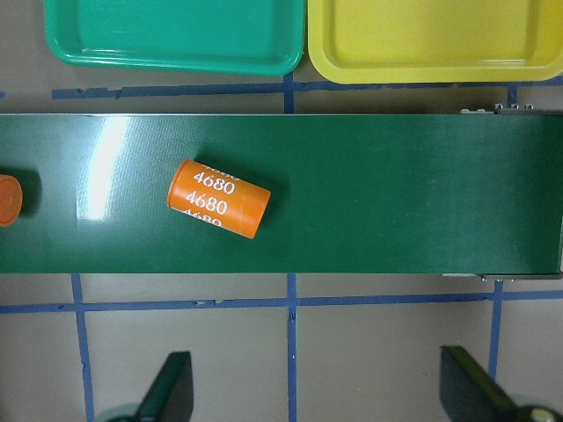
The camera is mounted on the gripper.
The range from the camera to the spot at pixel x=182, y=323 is 47.5 centimeters.
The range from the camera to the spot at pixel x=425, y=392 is 49.1 centimeters.
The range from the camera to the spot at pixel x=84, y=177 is 37.6 centimeters.
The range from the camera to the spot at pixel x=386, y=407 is 49.5 centimeters.
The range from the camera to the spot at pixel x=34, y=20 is 41.7 centimeters.
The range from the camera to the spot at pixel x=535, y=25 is 41.2 centimeters.
